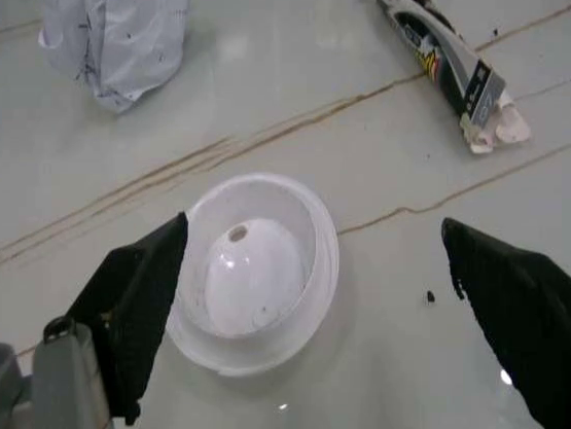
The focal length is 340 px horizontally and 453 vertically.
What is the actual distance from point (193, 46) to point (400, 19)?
8.03 inches

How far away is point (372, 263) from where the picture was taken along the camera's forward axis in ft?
0.598

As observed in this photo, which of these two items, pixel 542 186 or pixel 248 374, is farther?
pixel 542 186

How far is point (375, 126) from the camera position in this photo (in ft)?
0.796

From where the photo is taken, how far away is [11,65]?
0.393 metres

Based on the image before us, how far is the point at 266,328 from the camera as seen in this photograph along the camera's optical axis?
0.497ft

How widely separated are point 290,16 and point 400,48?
0.123m

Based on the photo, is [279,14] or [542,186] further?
[279,14]

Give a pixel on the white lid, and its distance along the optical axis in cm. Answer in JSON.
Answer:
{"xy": [254, 271], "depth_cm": 18.5}

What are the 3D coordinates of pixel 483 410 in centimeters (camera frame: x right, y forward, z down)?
(8.3, 13.8, 6.2)

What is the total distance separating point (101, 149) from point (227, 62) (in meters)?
0.129

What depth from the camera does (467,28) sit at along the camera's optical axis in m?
0.292

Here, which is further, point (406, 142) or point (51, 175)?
point (51, 175)

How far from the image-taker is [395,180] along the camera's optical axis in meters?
0.212

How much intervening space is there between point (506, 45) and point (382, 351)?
23.1 centimetres

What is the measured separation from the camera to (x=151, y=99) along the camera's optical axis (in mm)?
305

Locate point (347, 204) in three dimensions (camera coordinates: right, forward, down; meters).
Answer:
(0.038, 0.207, -0.005)

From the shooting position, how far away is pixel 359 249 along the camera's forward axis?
0.188 meters
